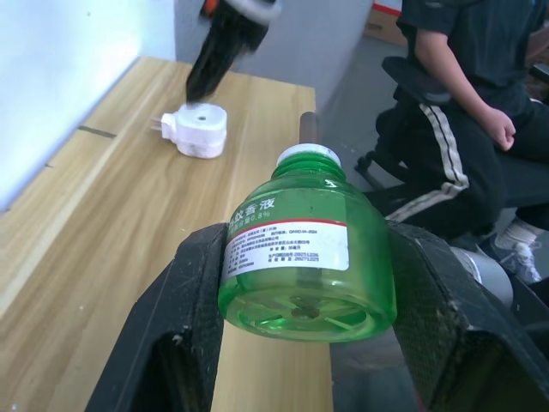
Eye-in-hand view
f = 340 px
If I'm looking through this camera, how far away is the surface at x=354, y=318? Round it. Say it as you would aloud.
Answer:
Three inches
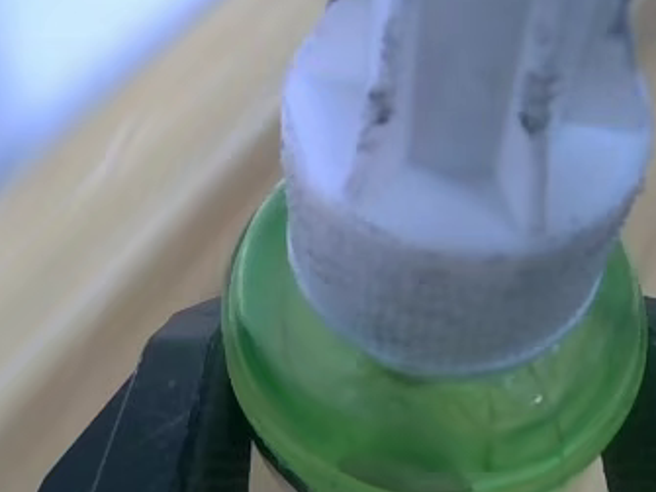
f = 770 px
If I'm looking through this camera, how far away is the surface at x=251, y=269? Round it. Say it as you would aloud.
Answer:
Three inches
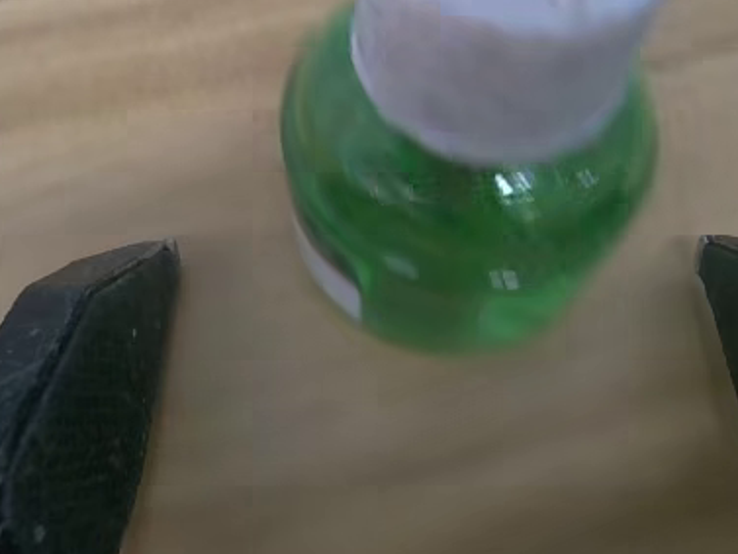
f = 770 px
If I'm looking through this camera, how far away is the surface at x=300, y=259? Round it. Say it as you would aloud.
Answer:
Four inches
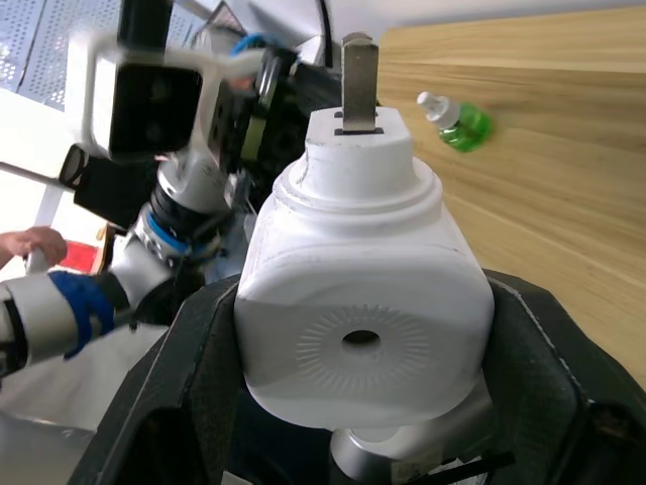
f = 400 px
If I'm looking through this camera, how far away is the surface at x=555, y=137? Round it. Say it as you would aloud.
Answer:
Thirteen inches
